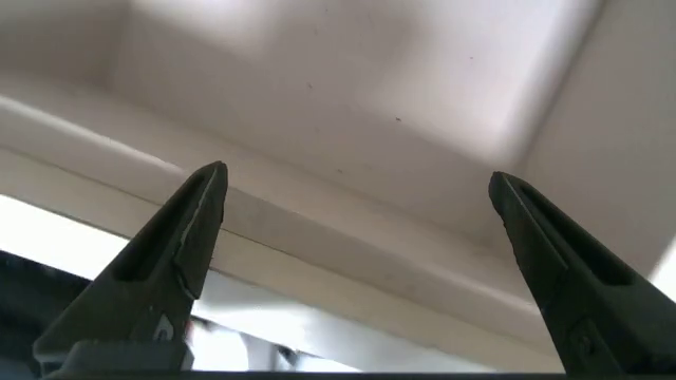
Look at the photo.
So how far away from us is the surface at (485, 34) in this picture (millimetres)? 260 mm
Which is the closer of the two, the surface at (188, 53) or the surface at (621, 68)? the surface at (621, 68)
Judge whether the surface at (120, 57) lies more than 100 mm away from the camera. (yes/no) yes
